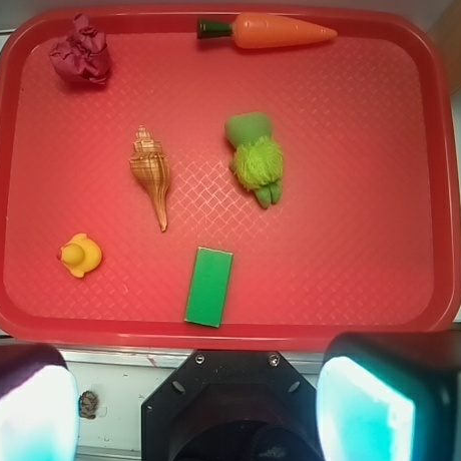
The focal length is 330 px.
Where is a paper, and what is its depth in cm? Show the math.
Location: (80, 55)
Opposite edges: (67, 81), (103, 32)
Size in the image = sqrt((103 - 67)**2 + (81 - 32)**2) = 61 px
Real size ~ 5.2 cm
Distance = focal length * real size / size in the image = 330 * 5.2 / 61 = 28.1 cm
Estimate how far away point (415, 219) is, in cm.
28.4
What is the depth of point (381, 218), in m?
0.285
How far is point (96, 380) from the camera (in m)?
0.290
